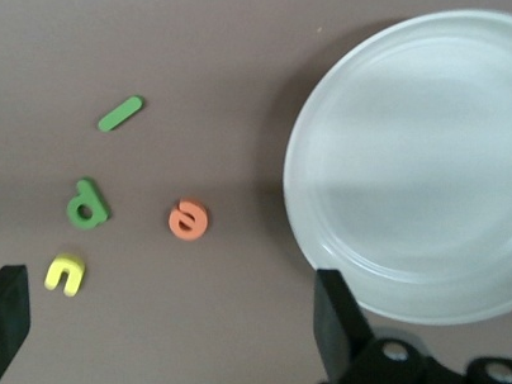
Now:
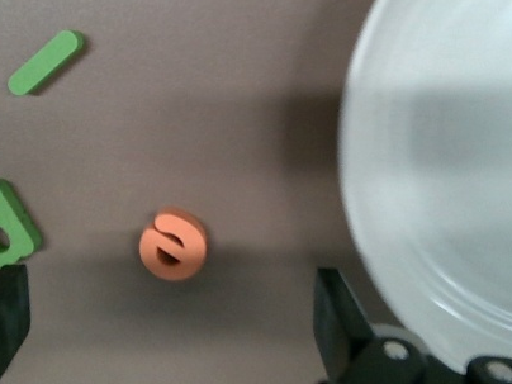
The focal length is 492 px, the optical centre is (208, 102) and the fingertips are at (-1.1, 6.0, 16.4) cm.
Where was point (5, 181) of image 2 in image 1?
[91, 178]
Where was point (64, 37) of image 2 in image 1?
[133, 100]
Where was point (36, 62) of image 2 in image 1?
[115, 113]
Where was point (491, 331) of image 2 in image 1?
[362, 272]
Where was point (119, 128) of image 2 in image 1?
[161, 152]
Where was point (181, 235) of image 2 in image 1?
[194, 214]
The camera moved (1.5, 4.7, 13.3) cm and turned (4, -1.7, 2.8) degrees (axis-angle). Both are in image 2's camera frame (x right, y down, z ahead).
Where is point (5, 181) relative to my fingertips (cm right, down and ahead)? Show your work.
In image 1: (91, 178)
Lens distortion: small
Without the rotation = (91, 178) rotated by (-4, 1.7, -2.8) degrees = (110, 218)
Disparity in x = 110 - 5 = 105 px
Pixels from centre = 110 - 208 = -98 px
Depth = (focal length * move right - pixels from centre * move ahead) / disparity = (492 * 1.5 - (-98) * 13.3) / 105 = (738 - (-1303.4)) / 105 = 2041.4 / 105 = 19.4 cm
Right of the camera = (x - centre x) * depth / focal length = (5 - 208) * 19.4 / 492 = -8.0 cm
Down from the camera = (y - centre y) * depth / focal length = (181 - 102) * 19.4 / 492 = 3.1 cm
Offset = (right, down, depth) - fingertips = (-8.0, 3.1, 19.4) - (-1.1, 6.0, 16.4) = (-6.9, -2.9, 3.0) cm
Would the fingertips close on that exact spot? no
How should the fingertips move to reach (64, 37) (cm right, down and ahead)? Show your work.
In image 1: (133, 100)
Lens distortion: small
Without the rotation = (133, 100) rotated by (-4, 1.7, -2.8) degrees = (149, 138)
Disparity in y = 138 - 37 = 101 px
Pixels from centre = 138 - 102 = 36 px
Depth = (focal length * move down - pixels from centre * move ahead) / disparity = (492 * 4.7 - 36 * 13.3) / 101 = (2312.4 - 478.8) / 101 = 1833.6 / 101 = 18.2 cm
Right of the camera = (x - centre x) * depth / focal length = (64 - 208) * 18.2 / 492 = -5.3 cm
Down from the camera = (y - centre y) * depth / focal length = (37 - 102) * 18.2 / 492 = -2.4 cm
Offset = (right, down, depth) - fingertips = (-5.3, -2.4, 18.2) - (-1.1, 6.0, 16.4) = (-4.2, -8.4, 1.8) cm
Would the fingertips close on that exact spot? no
